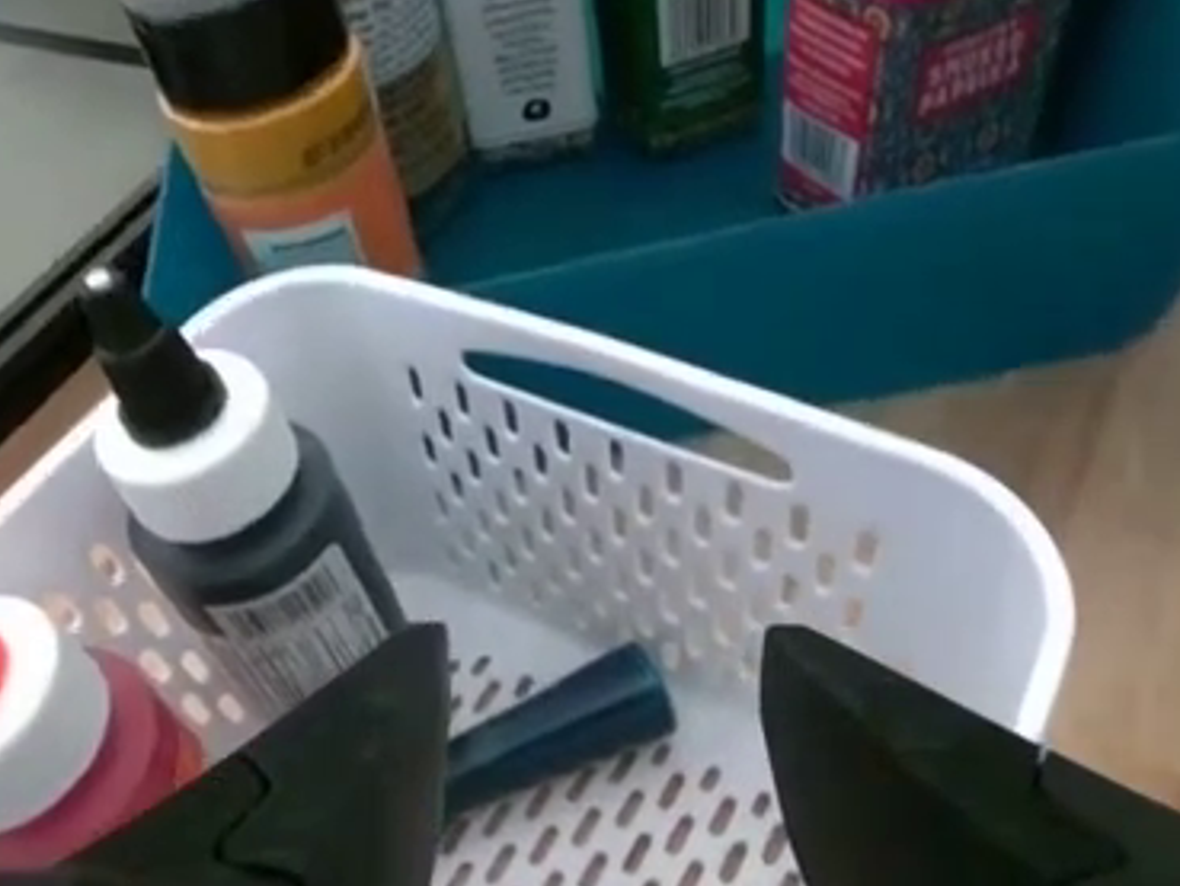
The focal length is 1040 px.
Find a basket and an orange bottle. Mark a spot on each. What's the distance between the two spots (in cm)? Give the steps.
Basket: at (577, 538), depth ≈ 20.1 cm
Orange bottle: at (257, 59), depth ≈ 21.4 cm
Gap in the image plane ≈ 11.9 cm
Depth gap = 21.4 - 20.1 = 1.3 cm
Distance = √(gap in the image plane² + depth gap²) = √(11.9² + 1.3²) = 12.0 cm
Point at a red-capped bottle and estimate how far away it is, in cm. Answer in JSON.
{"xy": [14, 730], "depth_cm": 12.4}
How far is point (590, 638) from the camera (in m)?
0.224
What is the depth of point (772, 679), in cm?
10.3
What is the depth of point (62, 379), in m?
0.312
